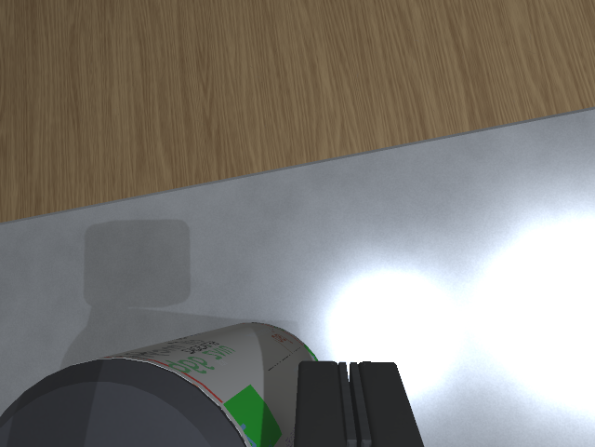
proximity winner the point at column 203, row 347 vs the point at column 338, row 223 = the point at column 203, row 347
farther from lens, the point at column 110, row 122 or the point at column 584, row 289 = the point at column 110, row 122
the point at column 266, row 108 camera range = 100.5 cm
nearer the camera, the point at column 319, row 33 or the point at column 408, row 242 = the point at column 408, row 242
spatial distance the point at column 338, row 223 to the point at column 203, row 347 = 9.7 cm
